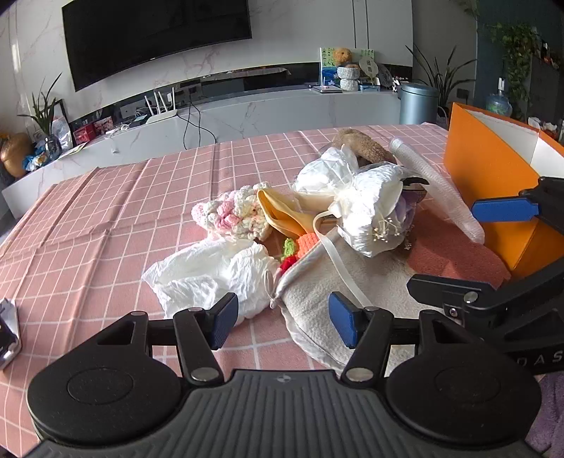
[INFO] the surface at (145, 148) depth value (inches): 54
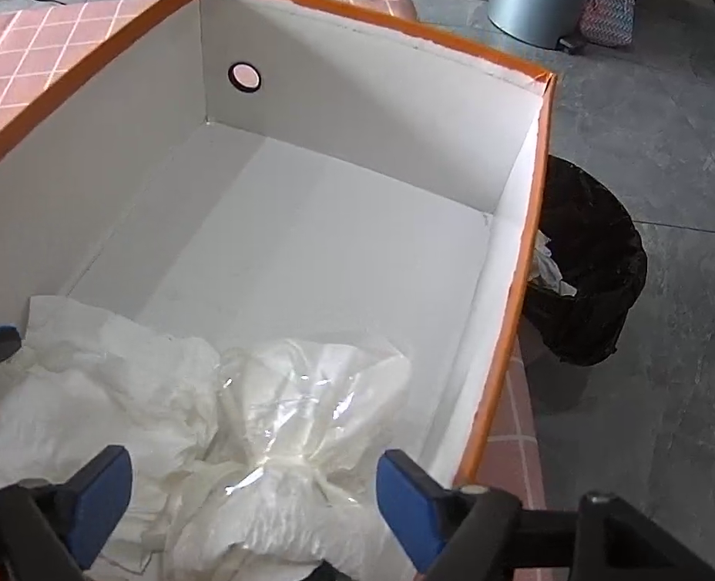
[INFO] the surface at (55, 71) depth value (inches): 16
